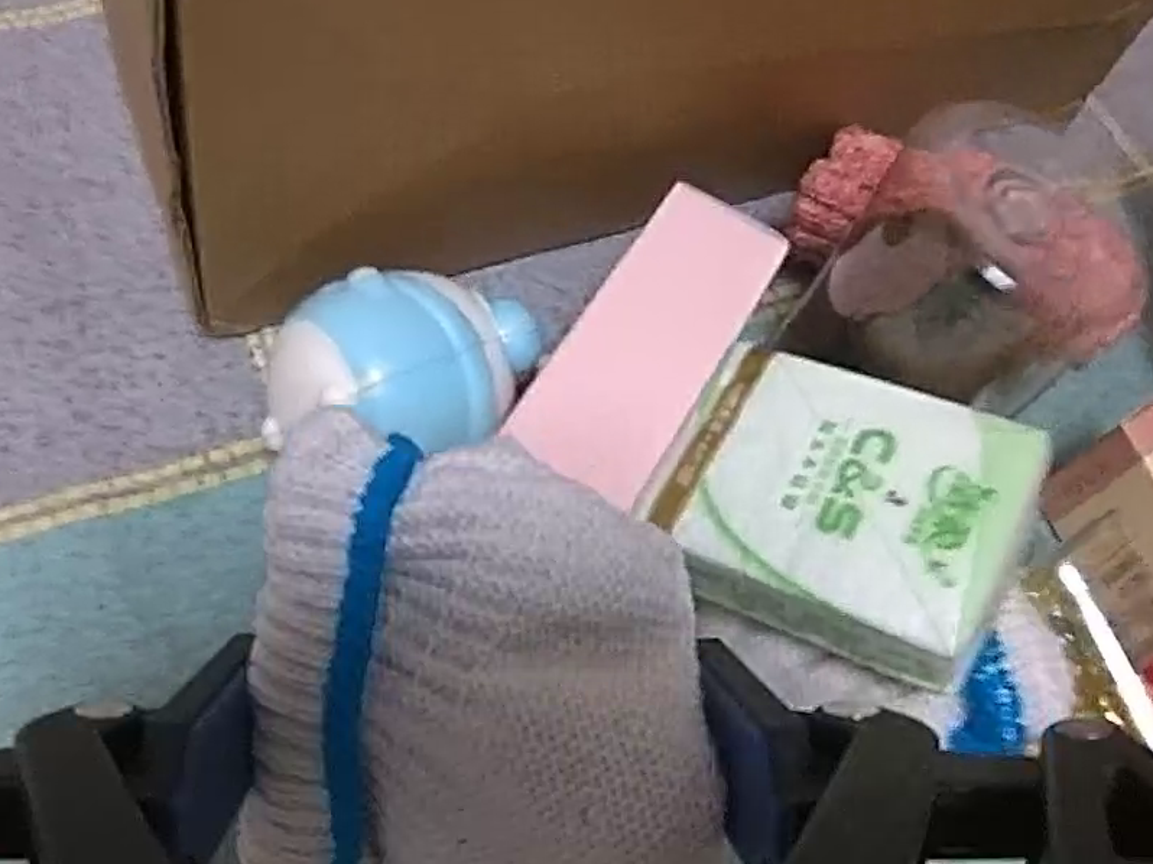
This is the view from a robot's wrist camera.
(1) Which is nearest the camera out of the green tissue pack and the pink box near [601, 415]?
(A) the pink box (B) the green tissue pack
Solution: (B)
(2) Does the green tissue pack fit in 4.1 in of space side to side?
(A) Yes (B) No
Solution: (A)
(3) how far away is the blue-and-white round toy from the camera in this shot
(A) 7 in (B) 28 in (C) 14 in
Solution: (A)
